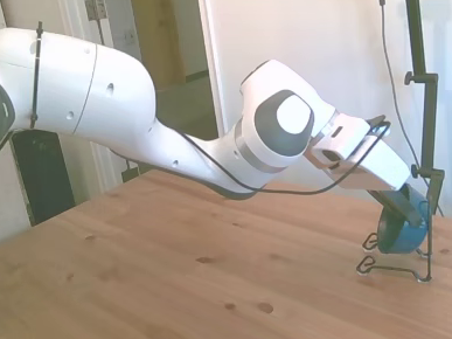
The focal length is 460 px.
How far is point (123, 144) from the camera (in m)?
0.54
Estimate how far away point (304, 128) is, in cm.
61.2
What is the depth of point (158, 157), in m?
0.60
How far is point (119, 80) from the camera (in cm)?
49.1
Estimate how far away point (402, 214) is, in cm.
70.6
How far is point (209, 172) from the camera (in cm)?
65.8
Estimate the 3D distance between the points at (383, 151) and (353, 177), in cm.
9.8
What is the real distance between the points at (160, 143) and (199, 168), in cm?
7.4
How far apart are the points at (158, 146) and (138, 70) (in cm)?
12.5
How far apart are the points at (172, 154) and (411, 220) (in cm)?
38.3
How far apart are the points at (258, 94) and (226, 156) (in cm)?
9.9
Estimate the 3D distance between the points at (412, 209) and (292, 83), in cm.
27.2
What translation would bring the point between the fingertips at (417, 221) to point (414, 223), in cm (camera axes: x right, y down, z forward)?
-0.9, 0.1, -1.0
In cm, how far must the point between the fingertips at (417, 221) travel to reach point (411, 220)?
1.8
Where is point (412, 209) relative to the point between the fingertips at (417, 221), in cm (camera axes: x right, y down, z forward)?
-1.1, -2.1, -1.0
